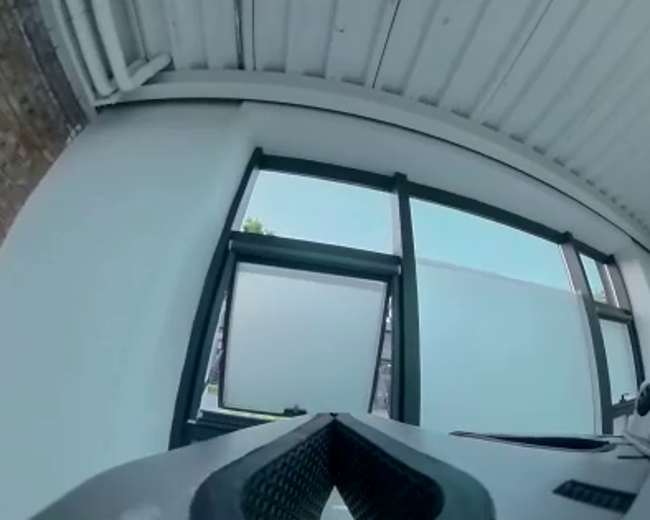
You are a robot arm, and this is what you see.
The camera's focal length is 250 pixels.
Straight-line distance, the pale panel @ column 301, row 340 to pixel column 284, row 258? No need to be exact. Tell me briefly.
It's about 0.4 metres.
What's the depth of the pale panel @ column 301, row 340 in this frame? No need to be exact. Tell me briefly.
It's roughly 1.2 metres from the lens.
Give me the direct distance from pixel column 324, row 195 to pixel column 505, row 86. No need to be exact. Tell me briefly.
I'd say 1.4 metres.
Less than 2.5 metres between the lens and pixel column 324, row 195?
Yes
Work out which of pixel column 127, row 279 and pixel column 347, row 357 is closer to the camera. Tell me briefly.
Should be pixel column 127, row 279.
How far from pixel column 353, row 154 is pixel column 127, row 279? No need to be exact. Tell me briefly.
roughly 1.4 metres
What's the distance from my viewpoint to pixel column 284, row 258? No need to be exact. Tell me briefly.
About 1.2 metres.
